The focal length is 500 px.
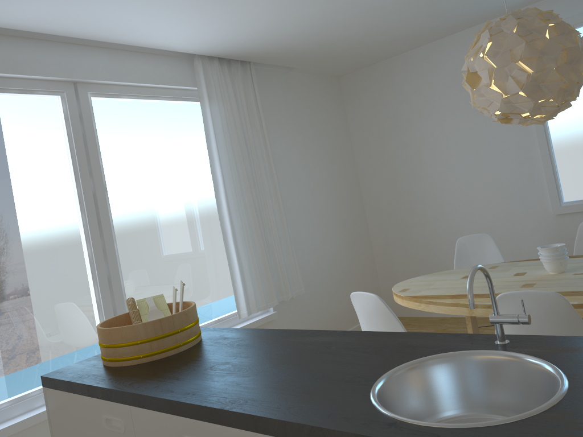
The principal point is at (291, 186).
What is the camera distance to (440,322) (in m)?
4.92

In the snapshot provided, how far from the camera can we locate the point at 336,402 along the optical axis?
1118mm

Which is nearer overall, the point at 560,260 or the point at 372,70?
the point at 560,260

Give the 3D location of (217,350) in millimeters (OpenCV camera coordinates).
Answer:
(-259, 569, 1754)

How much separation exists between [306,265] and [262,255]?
0.70 meters

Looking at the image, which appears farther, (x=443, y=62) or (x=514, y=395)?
(x=443, y=62)

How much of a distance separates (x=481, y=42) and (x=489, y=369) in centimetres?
201

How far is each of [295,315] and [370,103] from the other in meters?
2.39

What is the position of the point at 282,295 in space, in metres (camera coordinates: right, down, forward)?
(-0.07, 0.92, 4.23)

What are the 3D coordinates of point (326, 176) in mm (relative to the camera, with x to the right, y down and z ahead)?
(357, -103, 5143)

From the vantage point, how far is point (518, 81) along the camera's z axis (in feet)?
8.44

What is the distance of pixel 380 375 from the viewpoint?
4.03ft

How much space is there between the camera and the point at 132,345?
1.77 metres

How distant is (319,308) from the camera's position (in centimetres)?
472

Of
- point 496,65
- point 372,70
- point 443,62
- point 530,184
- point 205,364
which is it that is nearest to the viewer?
point 205,364

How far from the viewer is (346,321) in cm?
499

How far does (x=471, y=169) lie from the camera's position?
478 centimetres

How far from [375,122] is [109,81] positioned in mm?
2893

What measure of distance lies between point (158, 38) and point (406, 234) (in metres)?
3.17

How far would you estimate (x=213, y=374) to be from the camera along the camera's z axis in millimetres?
1484

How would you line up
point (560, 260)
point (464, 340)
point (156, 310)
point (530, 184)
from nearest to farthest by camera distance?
point (464, 340), point (156, 310), point (560, 260), point (530, 184)

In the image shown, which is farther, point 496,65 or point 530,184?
point 530,184

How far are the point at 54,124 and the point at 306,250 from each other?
8.00 feet
